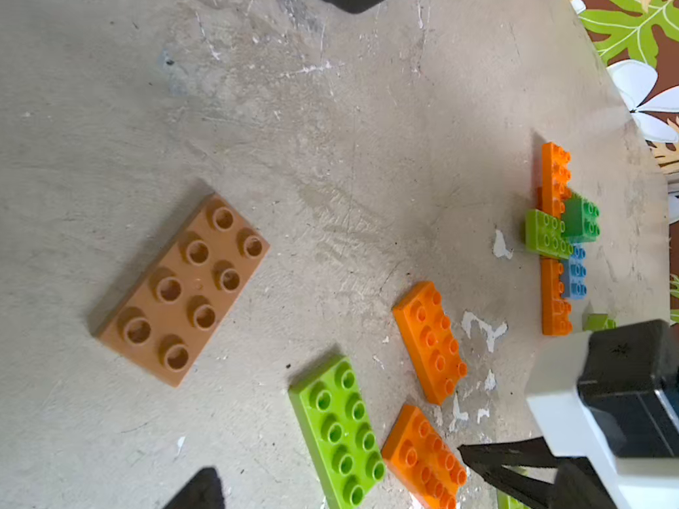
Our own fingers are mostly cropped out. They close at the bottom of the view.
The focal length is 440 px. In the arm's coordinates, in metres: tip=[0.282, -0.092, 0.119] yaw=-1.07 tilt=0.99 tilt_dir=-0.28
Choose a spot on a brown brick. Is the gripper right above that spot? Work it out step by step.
Brown brick: at (185, 289)
Going straight down, the gripper lands at: (184, 420)
Error right in the picture ≈ -0.008 m
Error up in the picture ≈ 0.046 m
Picture right, in the arm's axes = (cos(yaw), sin(yaw)) = (cos(-1.07), sin(-1.07)) = (0.480, -0.877)
Picture up, in the arm's axes = (-sin(yaw), cos(yaw)) = (0.877, 0.480)
Move = error right · picture right + error up · picture up = -0.008 · (0.480, -0.877) + 0.046 · (0.877, 0.480) = (0.037, 0.029) m
Goal = tip + move = (0.282, -0.092) + (0.037, 0.029) = (0.319, -0.063) m
Length of the move = √(0.037² + 0.029²) = 0.047 m
Lined up (within 0.02 m)? 0.047 ≥ 0.02, so no
